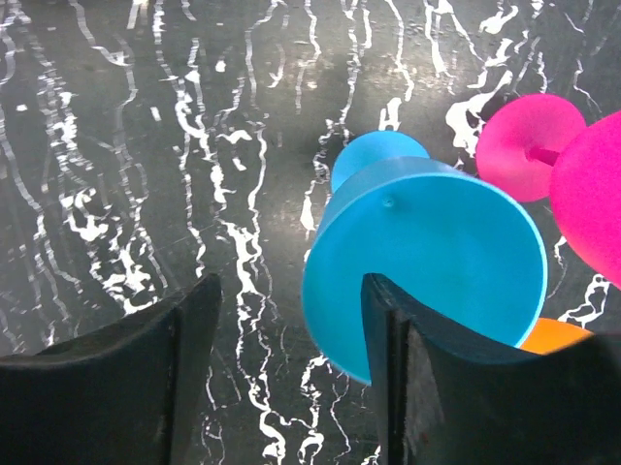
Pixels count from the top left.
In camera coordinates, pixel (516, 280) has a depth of 0.133 metres.
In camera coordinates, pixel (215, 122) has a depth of 0.275 metres.
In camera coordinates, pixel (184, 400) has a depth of 0.100 metres.
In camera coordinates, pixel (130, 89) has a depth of 0.270 metres.
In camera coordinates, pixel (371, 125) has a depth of 0.268 metres.
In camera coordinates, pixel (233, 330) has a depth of 0.341 metres.
